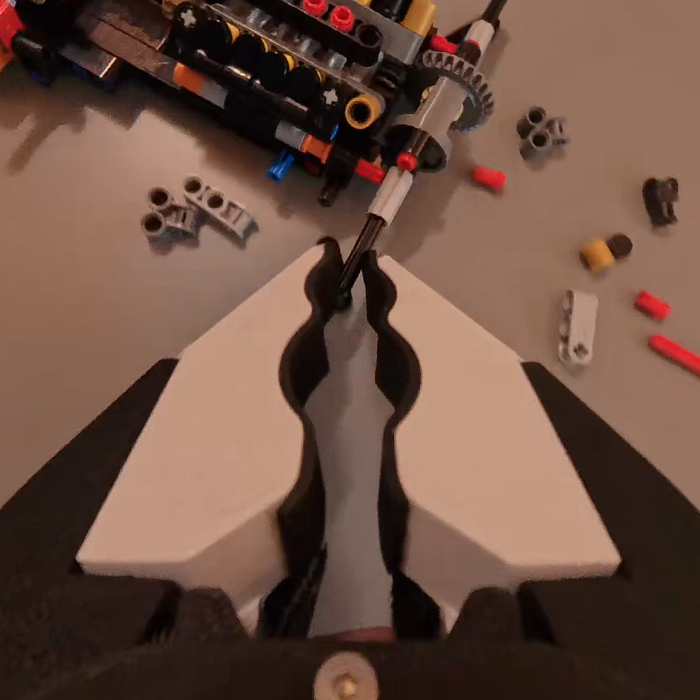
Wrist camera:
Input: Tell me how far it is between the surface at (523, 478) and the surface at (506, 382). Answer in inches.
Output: 0.8 in or so.
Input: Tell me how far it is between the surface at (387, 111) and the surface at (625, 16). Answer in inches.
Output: 4.3 in or so.
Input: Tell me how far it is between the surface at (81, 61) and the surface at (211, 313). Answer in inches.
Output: 3.2 in or so.
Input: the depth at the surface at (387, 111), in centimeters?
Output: 14.6 cm from the camera.
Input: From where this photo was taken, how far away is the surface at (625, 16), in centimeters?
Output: The camera is 18.6 cm from the surface at (625, 16).
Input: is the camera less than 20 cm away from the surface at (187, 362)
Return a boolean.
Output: true
